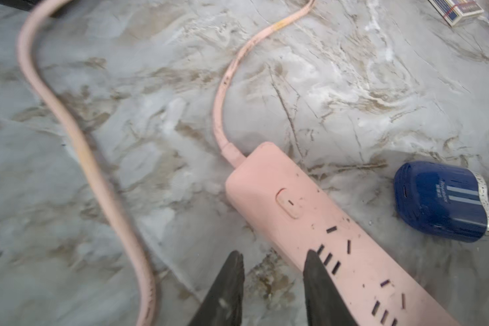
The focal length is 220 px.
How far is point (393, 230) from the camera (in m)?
0.177
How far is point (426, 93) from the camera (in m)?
0.254
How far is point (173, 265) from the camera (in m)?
0.132
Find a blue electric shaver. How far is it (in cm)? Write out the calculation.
Location: (441, 200)
Edge pixels: (439, 236), (452, 165)
Size in pixels = √((452 − 439)² + (236 − 165)²) = 72 px
Physical size ≈ 5.3 cm
Distance = focal length × physical size ÷ size in pixels = 220 × 5.3 ÷ 72 = 16.2 cm
